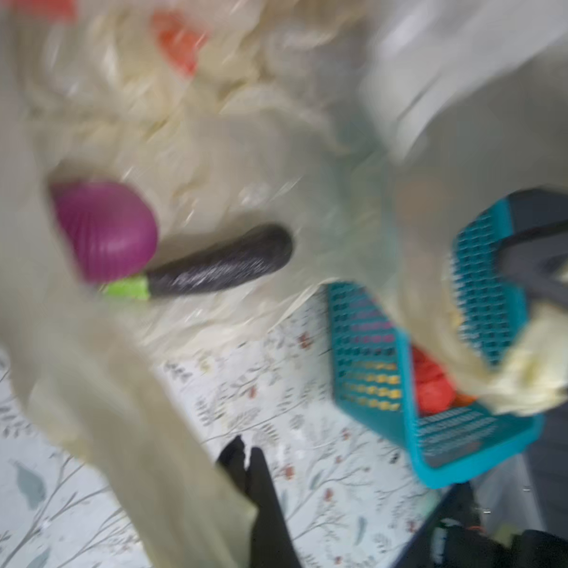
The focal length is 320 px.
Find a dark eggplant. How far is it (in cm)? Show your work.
Position in the image: (249, 257)
Opposite edges: (139, 298), (291, 239)
Apparent size = √((291 - 139)² + (298 - 239)²) = 163 px
True size ≈ 11.8 cm
Depth = focal length × true size / apparent size = 320 × 11.8 / 163 = 23.2 cm
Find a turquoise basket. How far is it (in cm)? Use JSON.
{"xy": [457, 442], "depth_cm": 30.1}
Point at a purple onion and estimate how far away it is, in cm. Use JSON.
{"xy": [107, 221], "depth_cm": 17.0}
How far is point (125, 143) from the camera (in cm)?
20.7
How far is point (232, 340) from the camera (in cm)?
27.8
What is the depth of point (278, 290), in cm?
26.6
